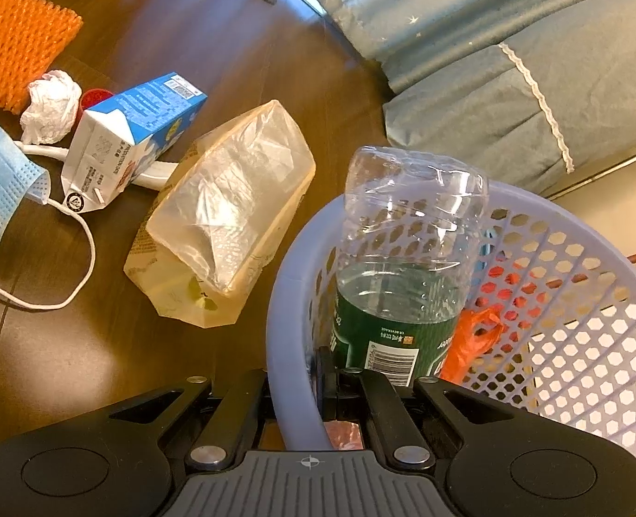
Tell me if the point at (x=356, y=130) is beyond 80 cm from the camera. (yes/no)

no

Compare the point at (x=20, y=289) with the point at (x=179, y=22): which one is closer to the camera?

point at (x=20, y=289)

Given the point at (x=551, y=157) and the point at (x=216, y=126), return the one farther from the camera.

point at (x=551, y=157)

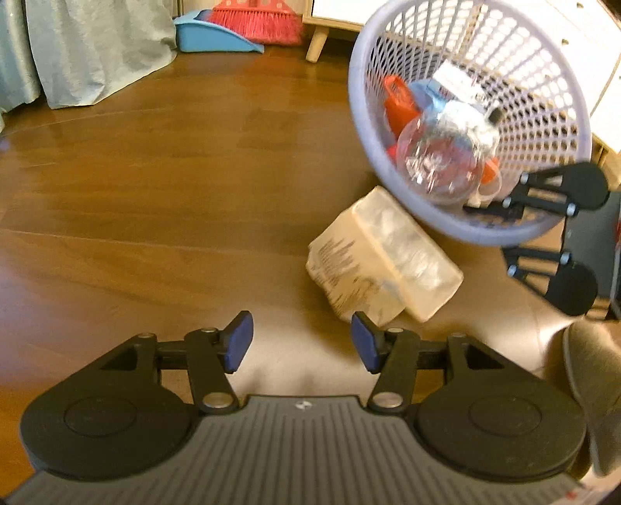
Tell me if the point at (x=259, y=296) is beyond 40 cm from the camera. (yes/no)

no

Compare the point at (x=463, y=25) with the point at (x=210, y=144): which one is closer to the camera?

point at (x=463, y=25)

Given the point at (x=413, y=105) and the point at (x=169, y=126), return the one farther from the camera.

point at (x=169, y=126)

